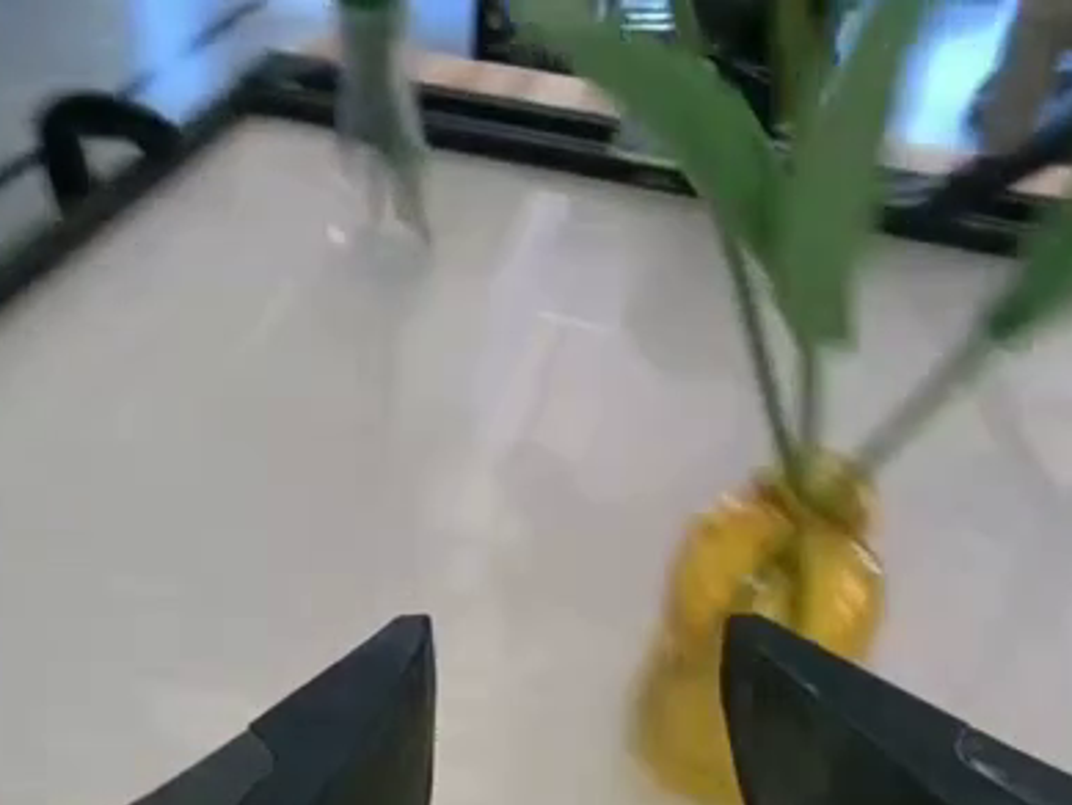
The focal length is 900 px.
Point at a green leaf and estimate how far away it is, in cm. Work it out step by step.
Location: (662, 81)
Edges: (642, 122), (701, 61)
Size in pixels = √((701 − 642)² + (122 − 61)²) = 85 px
Real size ≈ 1.1 cm
Depth = focal length × real size / size in pixels = 900 × 1.1 / 85 = 11.6 cm
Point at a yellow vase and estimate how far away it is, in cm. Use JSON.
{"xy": [767, 538], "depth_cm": 26.9}
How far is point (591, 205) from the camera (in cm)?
62.1
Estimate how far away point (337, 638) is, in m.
0.362
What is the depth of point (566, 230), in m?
0.594
